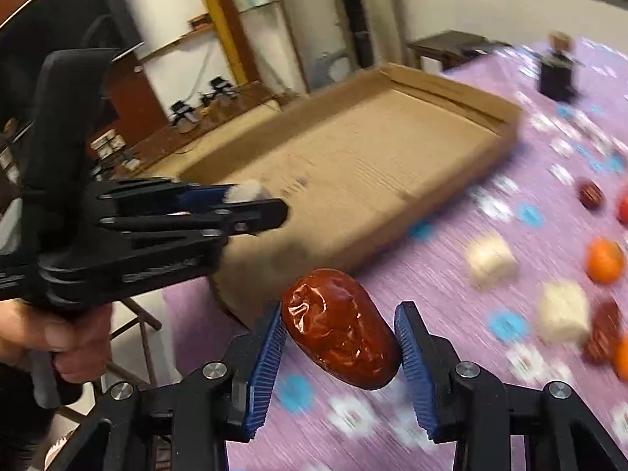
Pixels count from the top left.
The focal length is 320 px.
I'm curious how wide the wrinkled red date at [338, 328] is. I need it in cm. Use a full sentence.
The true width of the wrinkled red date at [338, 328] is 2.9 cm.
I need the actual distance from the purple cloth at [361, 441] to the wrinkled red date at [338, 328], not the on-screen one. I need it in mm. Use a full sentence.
Going straight from the purple cloth at [361, 441] to the wrinkled red date at [338, 328] covers 98 mm.
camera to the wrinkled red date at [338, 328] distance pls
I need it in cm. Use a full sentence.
Measured from the camera, the wrinkled red date at [338, 328] is 10.0 cm away.
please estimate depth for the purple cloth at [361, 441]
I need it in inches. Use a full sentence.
From the lens, the purple cloth at [361, 441] is about 5.8 in away.
